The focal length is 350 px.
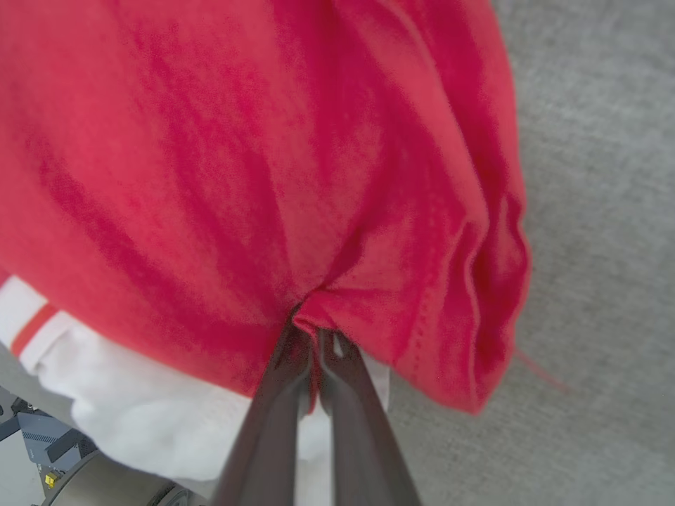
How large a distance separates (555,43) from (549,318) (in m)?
0.056

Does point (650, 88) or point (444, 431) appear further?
point (444, 431)

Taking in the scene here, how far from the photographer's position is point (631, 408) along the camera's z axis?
0.086 metres

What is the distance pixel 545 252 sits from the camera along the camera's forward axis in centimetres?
7.7

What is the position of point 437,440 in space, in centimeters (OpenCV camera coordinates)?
(2.9, 5.4, 10.2)

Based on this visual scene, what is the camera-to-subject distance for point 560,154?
0.071 meters

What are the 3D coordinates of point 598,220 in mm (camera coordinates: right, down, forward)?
(53, -7, 73)

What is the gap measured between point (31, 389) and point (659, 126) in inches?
9.53

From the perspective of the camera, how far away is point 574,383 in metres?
0.087

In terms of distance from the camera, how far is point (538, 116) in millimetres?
69

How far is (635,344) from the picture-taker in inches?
3.17

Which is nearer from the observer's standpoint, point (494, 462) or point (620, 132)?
point (620, 132)

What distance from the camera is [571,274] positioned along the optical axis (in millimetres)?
78

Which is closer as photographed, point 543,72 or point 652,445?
point 543,72

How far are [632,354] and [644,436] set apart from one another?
2.5cm

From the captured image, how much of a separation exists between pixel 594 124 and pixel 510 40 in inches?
0.88

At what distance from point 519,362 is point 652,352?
0.089 feet

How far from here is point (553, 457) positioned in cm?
9.5

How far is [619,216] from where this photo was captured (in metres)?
0.073

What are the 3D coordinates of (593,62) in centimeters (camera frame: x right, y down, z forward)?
(4.6, -3.5, 6.5)

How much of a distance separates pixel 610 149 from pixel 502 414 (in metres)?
0.068
